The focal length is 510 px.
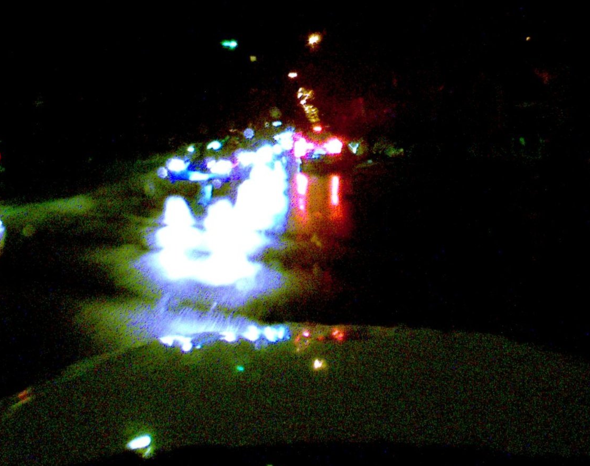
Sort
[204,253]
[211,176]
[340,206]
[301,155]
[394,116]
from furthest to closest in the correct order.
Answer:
[394,116] > [301,155] > [211,176] > [340,206] > [204,253]

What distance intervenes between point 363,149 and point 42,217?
2323cm

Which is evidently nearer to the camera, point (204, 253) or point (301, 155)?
point (204, 253)

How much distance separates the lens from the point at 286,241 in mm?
7095

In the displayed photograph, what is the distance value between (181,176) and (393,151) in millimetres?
16846

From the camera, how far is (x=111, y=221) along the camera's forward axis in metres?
9.05

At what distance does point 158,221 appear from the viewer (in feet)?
29.5

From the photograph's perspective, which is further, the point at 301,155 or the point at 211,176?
the point at 301,155

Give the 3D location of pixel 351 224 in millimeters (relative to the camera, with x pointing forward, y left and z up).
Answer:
(8203, -908, 123)

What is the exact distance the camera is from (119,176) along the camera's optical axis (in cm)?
4572

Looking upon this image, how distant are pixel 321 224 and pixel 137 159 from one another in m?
27.5

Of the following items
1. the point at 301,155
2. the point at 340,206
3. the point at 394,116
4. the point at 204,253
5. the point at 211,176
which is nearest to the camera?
the point at 204,253

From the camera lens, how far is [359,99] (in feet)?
84.9

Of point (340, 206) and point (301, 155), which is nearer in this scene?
point (340, 206)

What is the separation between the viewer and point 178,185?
13.8m

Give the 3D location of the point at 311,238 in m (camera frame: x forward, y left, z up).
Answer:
(7.35, -0.25, -0.07)

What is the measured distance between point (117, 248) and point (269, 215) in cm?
311

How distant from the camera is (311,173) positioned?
76.8 feet

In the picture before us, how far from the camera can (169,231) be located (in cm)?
803

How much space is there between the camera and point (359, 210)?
975 centimetres

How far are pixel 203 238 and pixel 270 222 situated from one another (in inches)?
60.4

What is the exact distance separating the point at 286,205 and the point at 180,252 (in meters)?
4.37

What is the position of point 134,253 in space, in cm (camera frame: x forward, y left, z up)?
(667, 198, -24)
